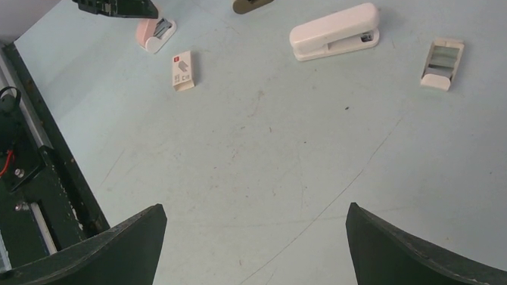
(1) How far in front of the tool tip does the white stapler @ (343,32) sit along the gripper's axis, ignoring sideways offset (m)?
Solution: Around 0.288 m to go.
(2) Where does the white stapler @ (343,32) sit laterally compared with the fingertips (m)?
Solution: Something like 0.102 m to the right.
